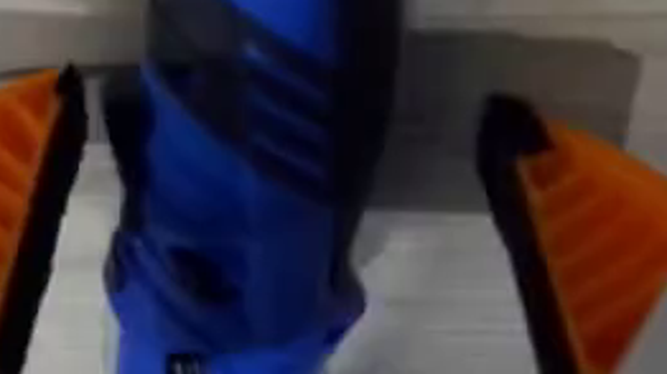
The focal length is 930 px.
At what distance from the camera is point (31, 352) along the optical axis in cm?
25.9

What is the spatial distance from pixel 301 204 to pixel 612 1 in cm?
7.6

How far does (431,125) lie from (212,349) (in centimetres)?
6.8

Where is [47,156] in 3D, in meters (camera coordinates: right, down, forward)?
(-0.054, -0.006, 0.173)

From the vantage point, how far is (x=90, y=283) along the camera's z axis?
0.796 ft

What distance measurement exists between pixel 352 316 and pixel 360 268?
2.2 cm

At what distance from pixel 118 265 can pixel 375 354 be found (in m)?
0.085

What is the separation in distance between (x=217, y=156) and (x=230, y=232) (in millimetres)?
17

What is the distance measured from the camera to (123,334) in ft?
0.692

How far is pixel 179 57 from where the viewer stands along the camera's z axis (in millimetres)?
165

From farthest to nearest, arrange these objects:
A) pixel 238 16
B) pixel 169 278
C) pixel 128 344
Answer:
pixel 128 344, pixel 169 278, pixel 238 16

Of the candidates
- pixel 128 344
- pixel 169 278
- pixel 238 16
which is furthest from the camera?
pixel 128 344

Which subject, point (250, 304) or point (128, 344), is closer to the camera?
point (250, 304)

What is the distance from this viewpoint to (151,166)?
180mm

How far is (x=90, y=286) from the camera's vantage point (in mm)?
243

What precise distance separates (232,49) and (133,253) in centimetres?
5.5

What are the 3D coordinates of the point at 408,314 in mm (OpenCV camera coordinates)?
(19, 32, 246)

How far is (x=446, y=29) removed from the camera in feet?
0.641

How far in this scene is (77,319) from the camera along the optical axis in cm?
25.0

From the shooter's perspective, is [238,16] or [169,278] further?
[169,278]

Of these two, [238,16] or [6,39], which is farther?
[6,39]

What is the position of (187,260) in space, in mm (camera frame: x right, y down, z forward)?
(-29, 14, 186)

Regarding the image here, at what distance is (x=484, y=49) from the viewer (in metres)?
0.198
